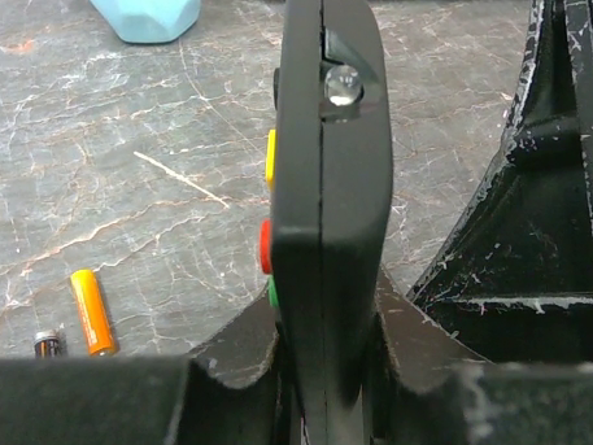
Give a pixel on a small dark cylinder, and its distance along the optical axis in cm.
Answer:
(48, 343), 22.8 cm

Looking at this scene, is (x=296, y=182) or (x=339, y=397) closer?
(x=296, y=182)

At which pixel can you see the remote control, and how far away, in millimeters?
(327, 190), 59 millimeters

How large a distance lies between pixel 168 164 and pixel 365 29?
240 millimetres

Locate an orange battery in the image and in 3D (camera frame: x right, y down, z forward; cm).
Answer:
(92, 310), at (-9.0, 3.9, 23.6)

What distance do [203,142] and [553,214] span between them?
0.746ft

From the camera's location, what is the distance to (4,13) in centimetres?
37.8

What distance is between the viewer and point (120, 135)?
309 mm

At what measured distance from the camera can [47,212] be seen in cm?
27.8

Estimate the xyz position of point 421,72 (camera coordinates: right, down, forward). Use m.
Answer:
(0.087, -0.105, 0.345)

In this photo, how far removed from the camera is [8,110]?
1.055ft

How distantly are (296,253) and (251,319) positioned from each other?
0.043m

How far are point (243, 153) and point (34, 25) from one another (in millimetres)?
196

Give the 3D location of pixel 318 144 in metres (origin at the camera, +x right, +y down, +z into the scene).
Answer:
(0.003, -0.009, 0.062)

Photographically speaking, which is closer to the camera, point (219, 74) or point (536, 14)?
point (536, 14)

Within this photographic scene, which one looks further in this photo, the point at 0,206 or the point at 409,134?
the point at 409,134

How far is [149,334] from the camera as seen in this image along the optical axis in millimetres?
238

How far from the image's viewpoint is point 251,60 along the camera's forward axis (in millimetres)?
350

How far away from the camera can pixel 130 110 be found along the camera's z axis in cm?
32.1

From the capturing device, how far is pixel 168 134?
1.017ft
